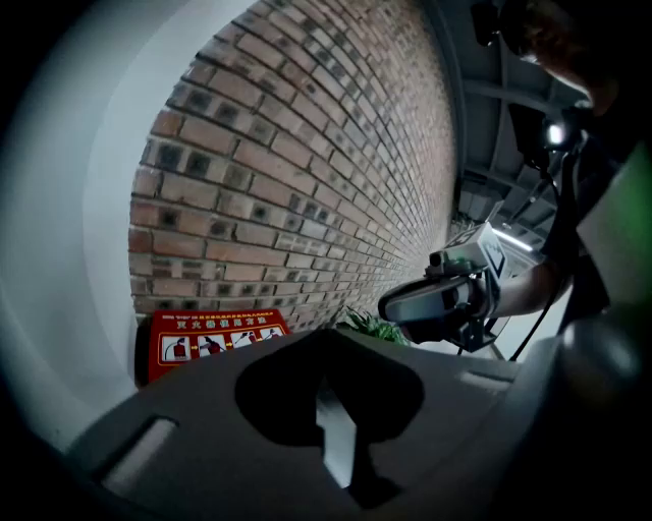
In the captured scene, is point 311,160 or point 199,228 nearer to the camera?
point 199,228

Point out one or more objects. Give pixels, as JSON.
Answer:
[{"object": "box", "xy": [210, 344]}]

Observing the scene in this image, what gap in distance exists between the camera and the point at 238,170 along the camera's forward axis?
0.290 meters

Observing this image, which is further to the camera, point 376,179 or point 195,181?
point 376,179

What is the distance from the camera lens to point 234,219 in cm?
33.8

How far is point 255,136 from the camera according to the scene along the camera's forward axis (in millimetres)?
274

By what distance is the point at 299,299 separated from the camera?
0.669m

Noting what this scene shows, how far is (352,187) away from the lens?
0.564 metres

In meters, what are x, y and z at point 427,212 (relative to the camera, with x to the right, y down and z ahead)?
(1.116, -0.518, 1.500)

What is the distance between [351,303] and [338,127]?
3.566ft

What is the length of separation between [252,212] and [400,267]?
1.714 meters

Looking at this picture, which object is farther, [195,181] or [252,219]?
[252,219]

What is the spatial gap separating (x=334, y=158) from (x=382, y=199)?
0.407m

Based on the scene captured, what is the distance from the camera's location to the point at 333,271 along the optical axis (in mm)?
749

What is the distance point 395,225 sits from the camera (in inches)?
40.53

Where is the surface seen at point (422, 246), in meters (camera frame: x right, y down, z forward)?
(1.432, -0.177, 2.100)

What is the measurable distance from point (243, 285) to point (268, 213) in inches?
9.29

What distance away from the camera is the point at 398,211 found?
0.958m
